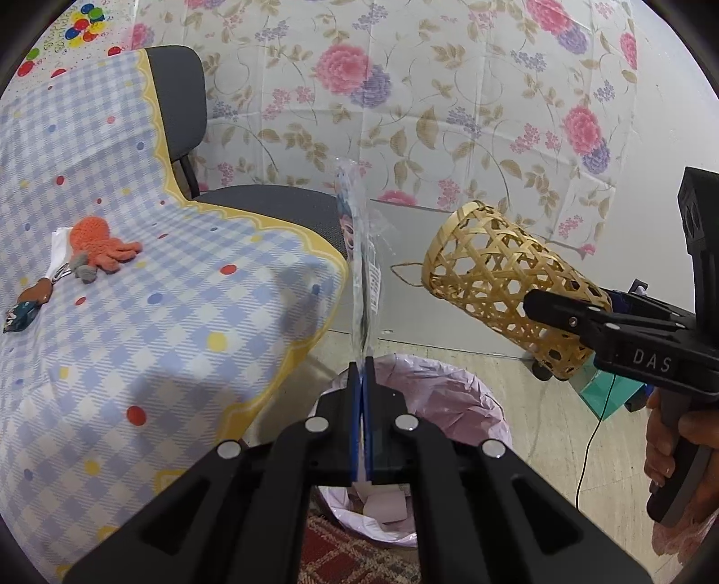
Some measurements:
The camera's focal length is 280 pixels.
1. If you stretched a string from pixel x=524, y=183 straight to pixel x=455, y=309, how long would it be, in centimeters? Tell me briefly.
distance from pixel x=524, y=183 to pixel x=455, y=309 is roughly 37 centimeters
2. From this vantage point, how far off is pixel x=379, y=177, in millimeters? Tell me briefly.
The range from the camera to pixel x=379, y=177 is 519 millimeters.
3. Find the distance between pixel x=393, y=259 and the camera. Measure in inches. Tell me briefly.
Measured from the camera, pixel x=393, y=259 is 25 inches away.
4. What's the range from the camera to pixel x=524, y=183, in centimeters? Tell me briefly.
Along the camera's viewing axis, pixel x=524, y=183 is 46 centimeters out.
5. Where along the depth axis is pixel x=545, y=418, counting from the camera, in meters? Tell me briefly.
From where the picture was taken, pixel x=545, y=418 is about 0.61 meters away.
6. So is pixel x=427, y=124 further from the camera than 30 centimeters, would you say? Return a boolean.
true
